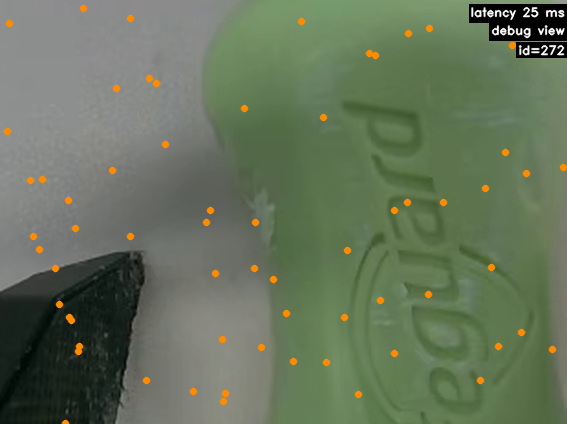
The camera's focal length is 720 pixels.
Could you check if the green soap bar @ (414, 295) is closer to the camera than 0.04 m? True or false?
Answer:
False
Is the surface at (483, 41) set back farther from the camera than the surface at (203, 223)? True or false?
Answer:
False
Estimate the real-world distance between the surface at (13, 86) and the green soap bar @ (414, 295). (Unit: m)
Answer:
0.064 m
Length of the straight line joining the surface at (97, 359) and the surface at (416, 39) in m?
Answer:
0.053 m
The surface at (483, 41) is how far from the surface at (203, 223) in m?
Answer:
0.045 m
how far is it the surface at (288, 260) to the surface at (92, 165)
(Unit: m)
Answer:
0.035 m
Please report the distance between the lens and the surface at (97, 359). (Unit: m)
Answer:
0.085 m
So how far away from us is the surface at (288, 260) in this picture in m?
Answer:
0.085 m
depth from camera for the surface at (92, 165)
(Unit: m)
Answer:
0.103 m
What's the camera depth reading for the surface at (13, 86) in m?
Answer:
0.104 m
